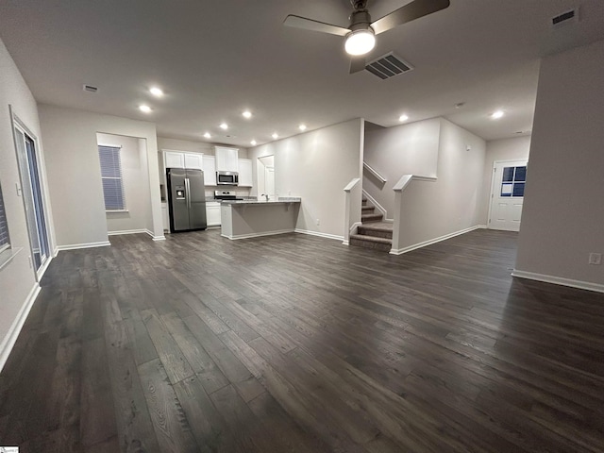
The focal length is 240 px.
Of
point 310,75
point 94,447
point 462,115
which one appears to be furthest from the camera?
point 462,115

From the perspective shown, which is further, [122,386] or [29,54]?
[29,54]

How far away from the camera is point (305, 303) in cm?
259

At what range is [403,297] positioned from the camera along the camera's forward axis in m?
2.73

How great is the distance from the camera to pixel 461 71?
10.6ft

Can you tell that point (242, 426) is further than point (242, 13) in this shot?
No

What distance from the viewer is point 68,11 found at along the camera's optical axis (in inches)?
85.0

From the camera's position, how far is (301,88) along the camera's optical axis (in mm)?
3783

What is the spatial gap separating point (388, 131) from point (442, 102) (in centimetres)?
206

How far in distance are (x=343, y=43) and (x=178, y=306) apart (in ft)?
10.7

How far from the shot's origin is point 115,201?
264 inches

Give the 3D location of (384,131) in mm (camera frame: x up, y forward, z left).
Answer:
(2541, 6523, -2212)

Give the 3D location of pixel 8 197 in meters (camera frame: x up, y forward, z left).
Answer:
(0.28, 2.39, 2.88)

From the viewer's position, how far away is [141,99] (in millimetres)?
4227

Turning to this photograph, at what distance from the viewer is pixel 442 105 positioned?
455 centimetres

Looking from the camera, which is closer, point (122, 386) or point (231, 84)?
point (122, 386)

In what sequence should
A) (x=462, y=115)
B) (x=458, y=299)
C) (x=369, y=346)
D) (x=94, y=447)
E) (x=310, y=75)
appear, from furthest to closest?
(x=462, y=115), (x=310, y=75), (x=458, y=299), (x=369, y=346), (x=94, y=447)

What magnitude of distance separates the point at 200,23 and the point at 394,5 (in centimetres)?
177

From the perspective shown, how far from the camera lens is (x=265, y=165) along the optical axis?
908cm

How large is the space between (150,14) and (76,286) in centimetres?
317

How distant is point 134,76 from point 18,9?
4.19ft

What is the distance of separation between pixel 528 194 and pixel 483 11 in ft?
7.54

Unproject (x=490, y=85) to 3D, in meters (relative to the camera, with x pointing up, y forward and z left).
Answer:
(2.12, 3.66, -2.83)
